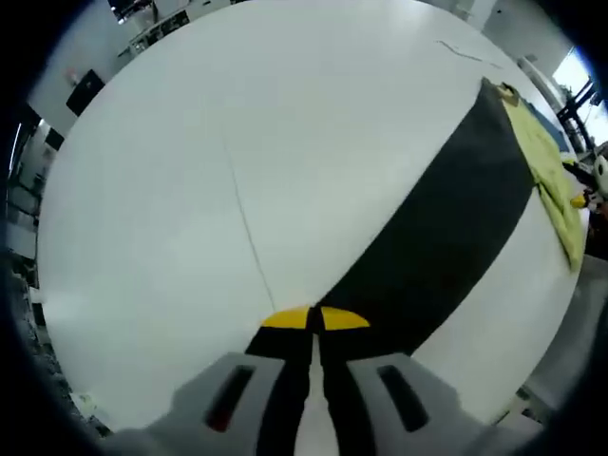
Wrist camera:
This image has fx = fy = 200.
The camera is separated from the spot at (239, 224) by 14.4 cm.
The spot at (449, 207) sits 13.8 cm from the camera.
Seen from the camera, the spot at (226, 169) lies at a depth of 15.6 cm.
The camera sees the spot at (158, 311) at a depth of 12.9 cm.
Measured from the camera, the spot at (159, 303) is 13.0 cm away.
